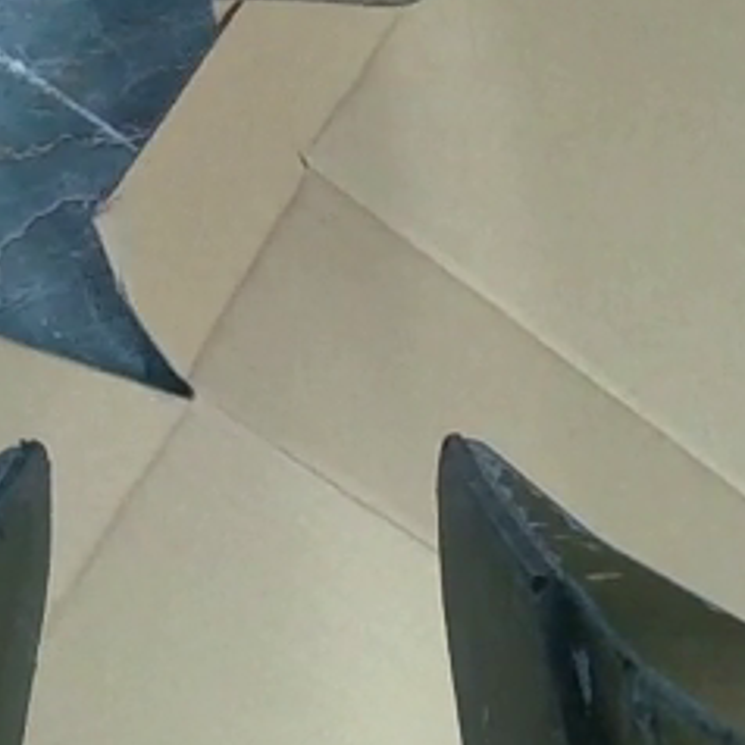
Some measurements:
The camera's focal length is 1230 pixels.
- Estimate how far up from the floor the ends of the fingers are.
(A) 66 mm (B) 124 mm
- (B)
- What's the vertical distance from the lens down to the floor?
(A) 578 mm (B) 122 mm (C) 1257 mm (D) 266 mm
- (D)
